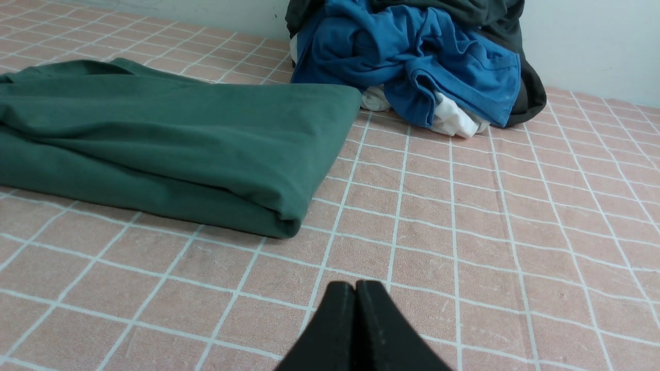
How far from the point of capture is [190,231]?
0.34m

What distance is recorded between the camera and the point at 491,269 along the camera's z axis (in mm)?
357

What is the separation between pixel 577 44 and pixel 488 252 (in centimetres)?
48.3

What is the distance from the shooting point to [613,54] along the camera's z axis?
701 millimetres

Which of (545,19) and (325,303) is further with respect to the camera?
(545,19)

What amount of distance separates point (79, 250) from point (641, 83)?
78.4cm

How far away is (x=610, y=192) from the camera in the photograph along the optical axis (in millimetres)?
482

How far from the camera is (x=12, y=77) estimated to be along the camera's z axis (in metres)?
0.44

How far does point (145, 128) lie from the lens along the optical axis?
36.4 centimetres

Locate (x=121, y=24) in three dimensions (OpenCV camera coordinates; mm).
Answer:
(-326, -253, 704)

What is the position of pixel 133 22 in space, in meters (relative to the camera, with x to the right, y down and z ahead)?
(-0.315, -0.263, 0.720)

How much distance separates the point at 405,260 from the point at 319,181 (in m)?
0.09

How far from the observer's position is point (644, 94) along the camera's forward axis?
73.0 centimetres

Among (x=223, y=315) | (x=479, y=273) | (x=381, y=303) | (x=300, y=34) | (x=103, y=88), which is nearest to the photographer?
(x=381, y=303)

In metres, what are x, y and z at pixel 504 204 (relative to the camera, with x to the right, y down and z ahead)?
(0.152, 0.010, 0.435)

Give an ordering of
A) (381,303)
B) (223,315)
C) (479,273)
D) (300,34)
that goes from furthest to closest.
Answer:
(300,34)
(479,273)
(223,315)
(381,303)

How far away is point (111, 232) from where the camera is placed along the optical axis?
0.33 m

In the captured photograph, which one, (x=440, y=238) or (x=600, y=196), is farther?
(x=600, y=196)

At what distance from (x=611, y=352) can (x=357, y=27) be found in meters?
0.38

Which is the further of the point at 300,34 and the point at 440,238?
the point at 300,34

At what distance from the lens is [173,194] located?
0.34 metres

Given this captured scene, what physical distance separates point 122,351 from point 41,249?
107mm

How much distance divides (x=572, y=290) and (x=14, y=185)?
423 mm
